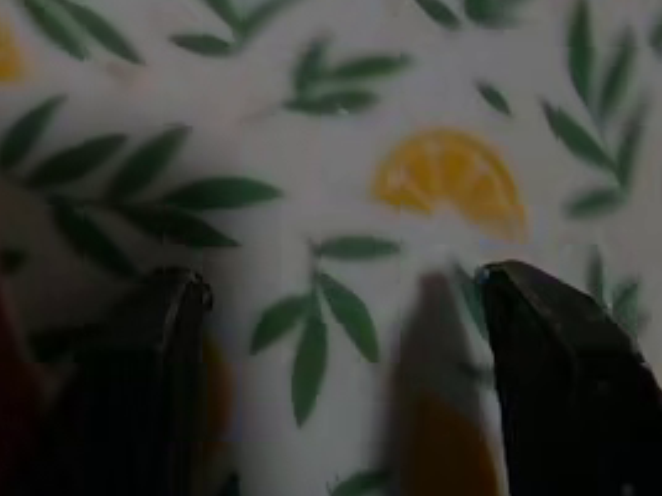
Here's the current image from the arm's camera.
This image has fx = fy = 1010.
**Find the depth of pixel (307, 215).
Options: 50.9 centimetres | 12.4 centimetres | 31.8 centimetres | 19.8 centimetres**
12.4 centimetres

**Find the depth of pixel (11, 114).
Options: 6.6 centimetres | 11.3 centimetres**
11.3 centimetres

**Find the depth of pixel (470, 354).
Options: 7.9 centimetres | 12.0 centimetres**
12.0 centimetres

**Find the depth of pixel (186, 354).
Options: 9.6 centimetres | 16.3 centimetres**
9.6 centimetres

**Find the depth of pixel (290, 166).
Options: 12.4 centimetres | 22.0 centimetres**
12.4 centimetres

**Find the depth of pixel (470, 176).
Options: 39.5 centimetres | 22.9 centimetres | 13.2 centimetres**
13.2 centimetres

